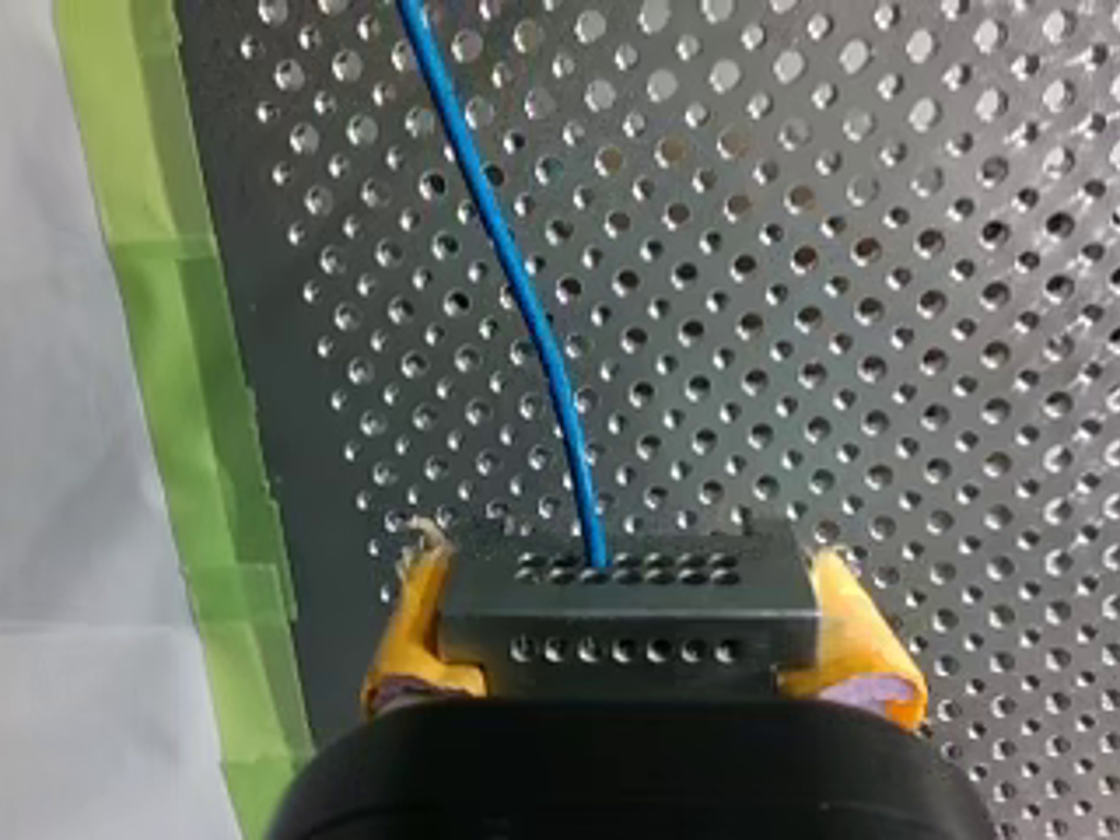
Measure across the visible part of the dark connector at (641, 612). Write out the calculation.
Real span: about 4.2 cm
Edge pixels: (442, 612), (813, 612)
Apparent span = 813 - 442 = 371 px
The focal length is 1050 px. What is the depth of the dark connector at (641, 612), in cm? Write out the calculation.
Distance from the camera = focal length * real span / apparent span = 1050 * 4.2 / 371 = 11.9 cm
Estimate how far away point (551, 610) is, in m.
0.118
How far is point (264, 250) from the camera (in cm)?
36.3
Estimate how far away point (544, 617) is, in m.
0.118
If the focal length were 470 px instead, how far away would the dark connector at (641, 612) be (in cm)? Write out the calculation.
Distance from the camera = focal length * real span / apparent span = 470 * 4.2 / 371 = 5.3 cm
